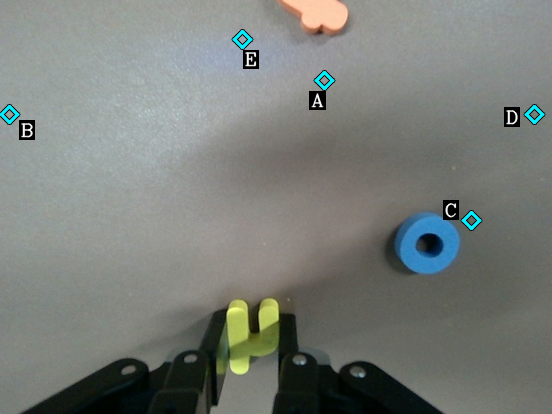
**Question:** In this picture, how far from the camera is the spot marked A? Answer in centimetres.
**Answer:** approx. 13.5 centimeters

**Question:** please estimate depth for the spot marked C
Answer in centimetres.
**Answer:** approx. 14.5 centimeters

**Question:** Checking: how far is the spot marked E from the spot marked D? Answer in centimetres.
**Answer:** approx. 12.0 centimeters

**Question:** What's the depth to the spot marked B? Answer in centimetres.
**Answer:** approx. 14.0 centimeters

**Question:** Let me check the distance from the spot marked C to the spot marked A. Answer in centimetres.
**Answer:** approx. 8.6 centimeters

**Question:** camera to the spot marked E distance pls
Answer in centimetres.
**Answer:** approx. 13.2 centimeters

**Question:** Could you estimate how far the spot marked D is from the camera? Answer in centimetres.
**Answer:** approx. 13.6 centimeters

